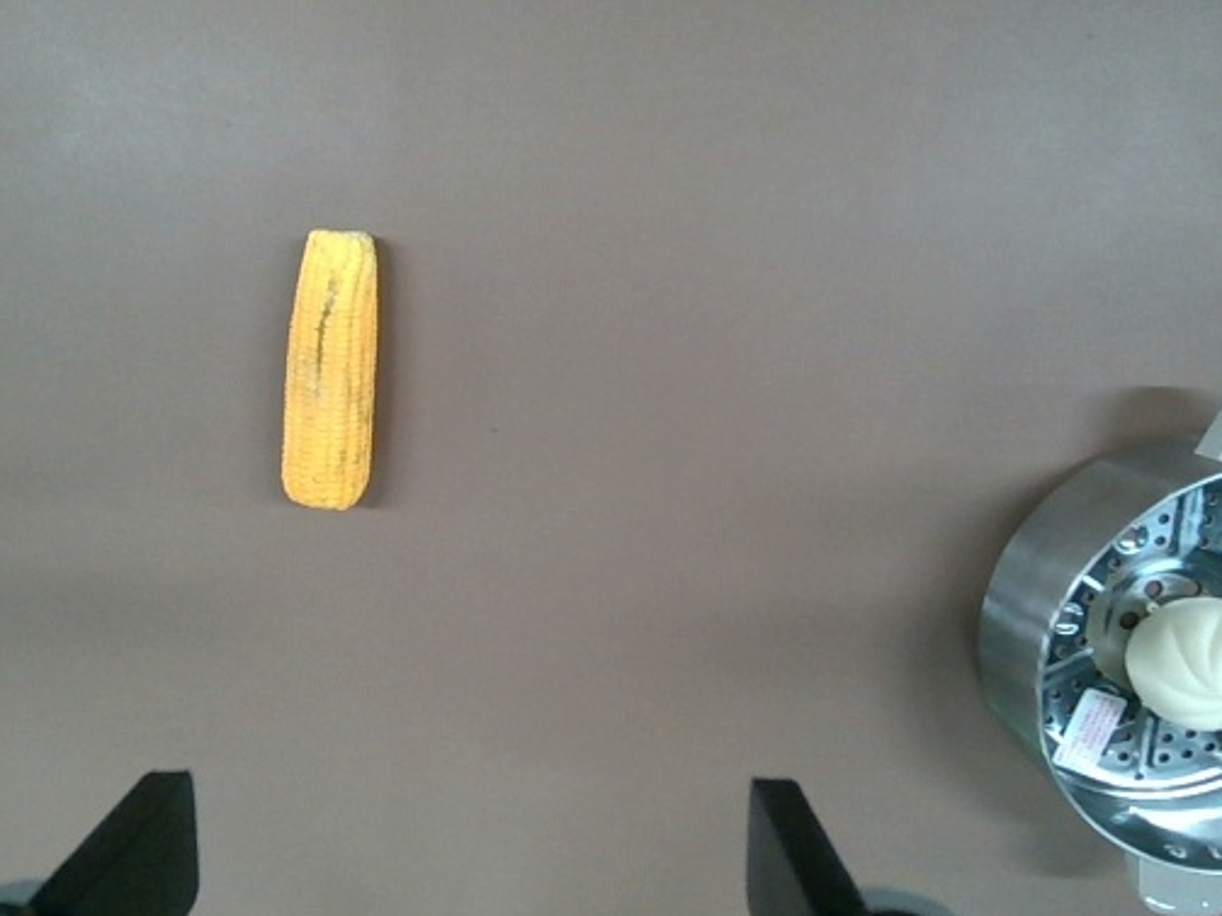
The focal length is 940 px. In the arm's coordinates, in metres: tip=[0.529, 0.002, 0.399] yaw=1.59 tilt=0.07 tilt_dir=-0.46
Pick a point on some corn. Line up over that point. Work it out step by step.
Corn: pixel (329, 382)
Going straight down, the gripper lands at: (541, 435)
Gap right in the picture ≈ -0.113 m
Gap up in the picture ≈ 0.038 m
Picture right, in the arm's axes = (cos(yaw), sin(yaw)) = (cos(1.59), sin(1.59)) = (-0.019, 1.000)
Picture up, in the arm's axes = (-sin(yaw), cos(yaw)) = (-1.000, -0.019)
Move = gap right * picture right + gap up * picture up = -0.113 * (-0.019, 1.000) + 0.038 * (-1.000, -0.019) = (-0.036, -0.114) m
Goal = tip + move = (0.529, 0.002) + (-0.036, -0.114) = (0.493, -0.112) m
Length of the move = sqrt((-0.036)^2 + (-0.114)^2) = 0.120 m
Lined up to begin with (within 0.02 m)? 0.120 >= 0.02, so no
